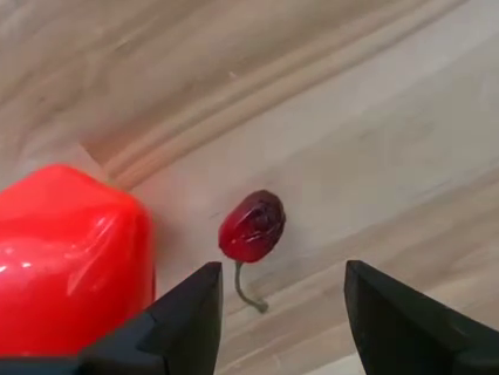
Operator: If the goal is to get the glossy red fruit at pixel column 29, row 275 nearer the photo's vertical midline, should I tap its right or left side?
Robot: left
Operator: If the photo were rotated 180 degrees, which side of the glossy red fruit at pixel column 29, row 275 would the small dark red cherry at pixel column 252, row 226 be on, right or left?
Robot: left
